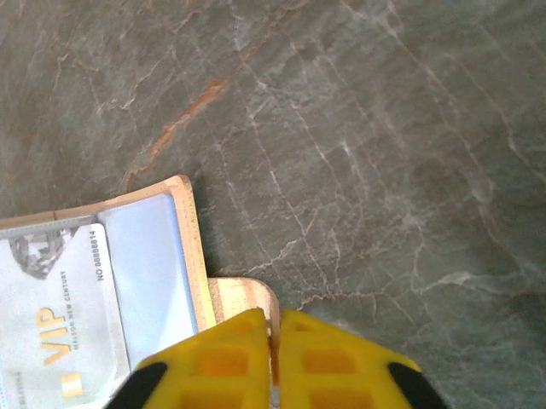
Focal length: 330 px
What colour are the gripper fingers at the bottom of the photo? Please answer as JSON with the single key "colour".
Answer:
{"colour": "yellow"}
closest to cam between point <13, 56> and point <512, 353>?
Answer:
Point <512, 353>, I think.
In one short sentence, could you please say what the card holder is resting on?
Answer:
The card holder is resting on a dark grey surface with pale veins.
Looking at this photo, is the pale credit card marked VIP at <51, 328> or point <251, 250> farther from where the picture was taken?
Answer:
The pale credit card marked VIP at <51, 328>.
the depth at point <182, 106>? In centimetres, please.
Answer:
13.4 centimeters.
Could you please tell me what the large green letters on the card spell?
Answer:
The letters are gold, spelling VIP.
